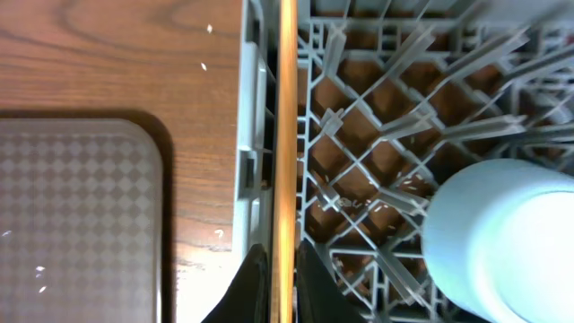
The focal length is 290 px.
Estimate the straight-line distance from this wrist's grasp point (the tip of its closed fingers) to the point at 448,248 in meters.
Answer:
0.142

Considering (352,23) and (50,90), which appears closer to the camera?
(352,23)

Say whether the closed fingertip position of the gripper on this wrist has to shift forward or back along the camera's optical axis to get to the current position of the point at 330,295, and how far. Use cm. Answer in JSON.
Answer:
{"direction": "back", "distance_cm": 3.0}

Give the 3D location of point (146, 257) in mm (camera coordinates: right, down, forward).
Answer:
(-133, 95, 280)

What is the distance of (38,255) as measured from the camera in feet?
0.941

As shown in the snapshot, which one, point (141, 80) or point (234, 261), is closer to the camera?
point (234, 261)

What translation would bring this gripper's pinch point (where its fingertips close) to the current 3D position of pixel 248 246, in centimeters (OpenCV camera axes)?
(-2.2, 1.9, 8.8)

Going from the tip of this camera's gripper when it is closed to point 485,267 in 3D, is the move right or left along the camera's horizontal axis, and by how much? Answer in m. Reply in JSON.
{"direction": "right", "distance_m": 0.117}

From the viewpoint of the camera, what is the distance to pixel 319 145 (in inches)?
10.45

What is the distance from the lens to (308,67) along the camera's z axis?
25.8 cm

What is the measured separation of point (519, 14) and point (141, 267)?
0.397 meters

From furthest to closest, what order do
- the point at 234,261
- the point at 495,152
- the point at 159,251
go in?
the point at 159,251, the point at 495,152, the point at 234,261

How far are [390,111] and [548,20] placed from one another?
14.1cm

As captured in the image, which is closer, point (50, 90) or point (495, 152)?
point (495, 152)

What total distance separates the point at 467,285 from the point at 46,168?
37.4 cm

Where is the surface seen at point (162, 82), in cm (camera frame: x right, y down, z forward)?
(-11.9, -7.7, 28.4)

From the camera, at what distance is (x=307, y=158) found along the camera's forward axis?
255 millimetres

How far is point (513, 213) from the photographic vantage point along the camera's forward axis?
16.6 cm

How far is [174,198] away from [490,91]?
0.999ft

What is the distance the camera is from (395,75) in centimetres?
24.6

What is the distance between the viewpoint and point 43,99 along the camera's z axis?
292mm

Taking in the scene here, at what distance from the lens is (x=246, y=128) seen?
175 millimetres

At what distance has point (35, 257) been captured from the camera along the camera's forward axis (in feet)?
0.942

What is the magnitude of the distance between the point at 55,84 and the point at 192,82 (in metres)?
0.143

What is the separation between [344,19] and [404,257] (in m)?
0.214

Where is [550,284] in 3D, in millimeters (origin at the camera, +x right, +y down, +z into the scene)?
(151, 71, 164)

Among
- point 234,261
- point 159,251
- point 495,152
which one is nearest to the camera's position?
point 234,261
